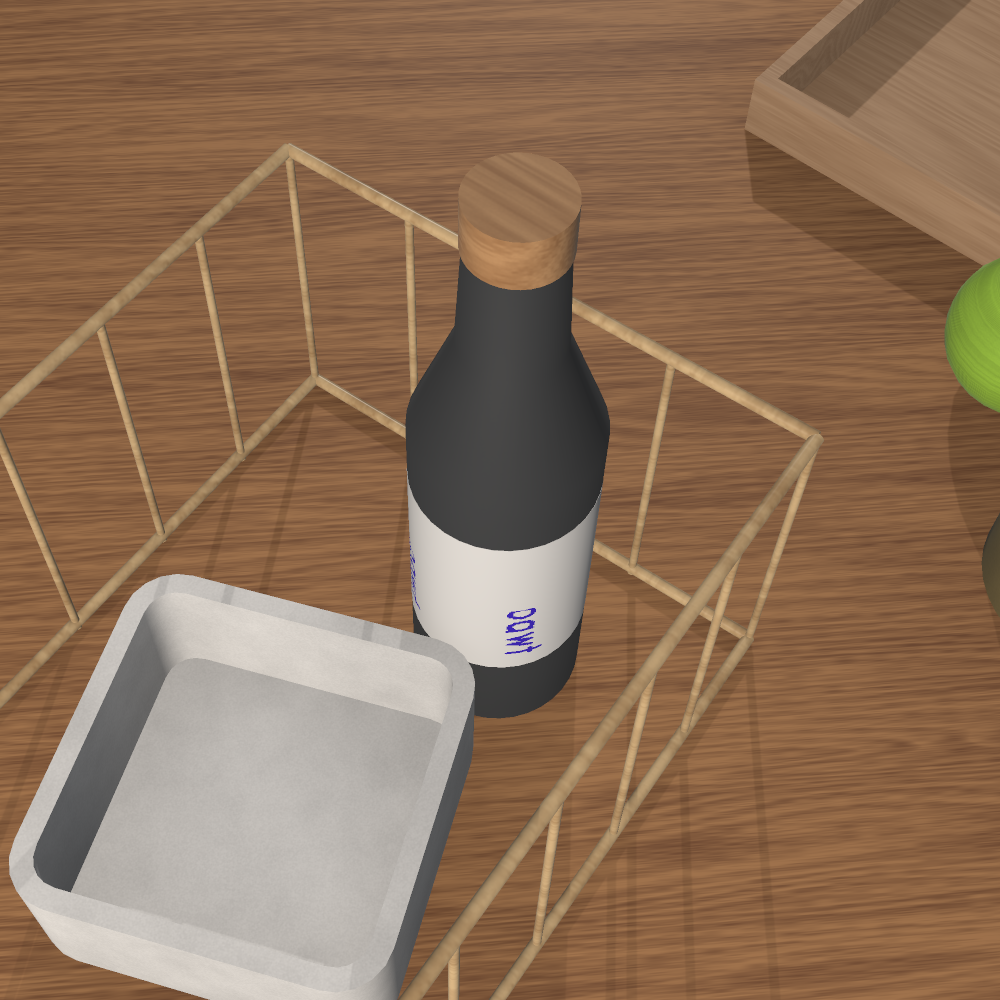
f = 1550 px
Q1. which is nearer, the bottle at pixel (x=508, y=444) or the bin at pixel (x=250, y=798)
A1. Comparing the bottle at pixel (x=508, y=444) and the bin at pixel (x=250, y=798), the smaller distance from the camera belongs to the bottle.

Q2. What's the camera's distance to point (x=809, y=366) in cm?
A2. In this image, the depth of point (x=809, y=366) is roughly 64 cm.

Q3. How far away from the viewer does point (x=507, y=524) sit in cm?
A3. Measured from the camera, point (x=507, y=524) is 44 cm away.

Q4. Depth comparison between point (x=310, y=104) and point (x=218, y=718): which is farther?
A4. Of point (x=310, y=104) and point (x=218, y=718), the one sitting further away is point (x=310, y=104).

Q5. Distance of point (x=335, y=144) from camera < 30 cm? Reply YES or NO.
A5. NO

